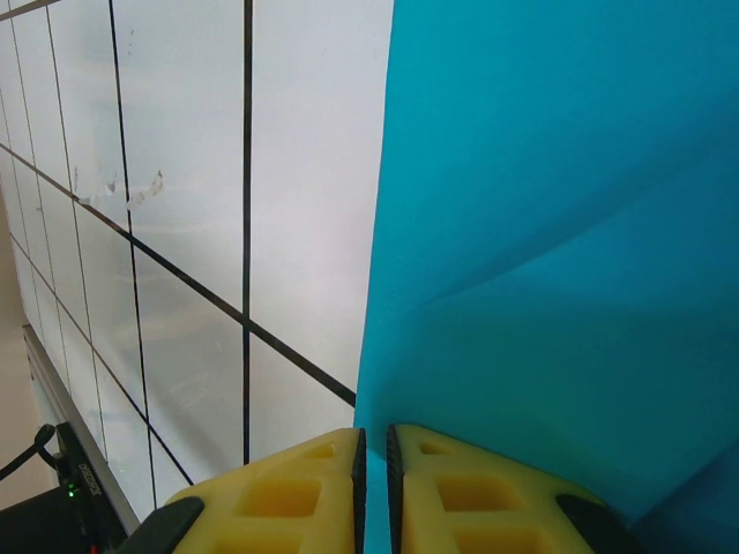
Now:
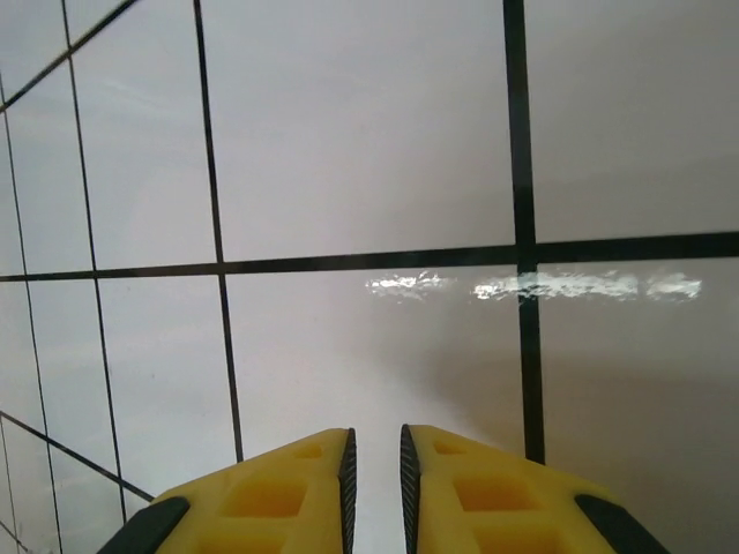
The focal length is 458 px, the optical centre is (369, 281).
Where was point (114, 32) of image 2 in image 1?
out of view
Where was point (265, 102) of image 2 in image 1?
out of view
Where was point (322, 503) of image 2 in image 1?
on the gripper
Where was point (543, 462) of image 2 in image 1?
on the gripper
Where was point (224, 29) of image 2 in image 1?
out of view
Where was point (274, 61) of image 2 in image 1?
out of view
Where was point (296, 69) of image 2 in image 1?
out of view
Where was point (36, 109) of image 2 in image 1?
out of view
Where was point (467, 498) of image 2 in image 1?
on the gripper
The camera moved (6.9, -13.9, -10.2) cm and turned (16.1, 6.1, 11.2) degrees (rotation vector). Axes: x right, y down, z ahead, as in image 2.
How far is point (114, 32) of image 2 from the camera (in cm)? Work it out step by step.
In image 1: out of view, so can't triangulate
Depth by eye ≈ 17.5 cm
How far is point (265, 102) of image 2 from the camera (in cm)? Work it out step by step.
In image 1: out of view, so can't triangulate
Depth by eye ≈ 12.8 cm
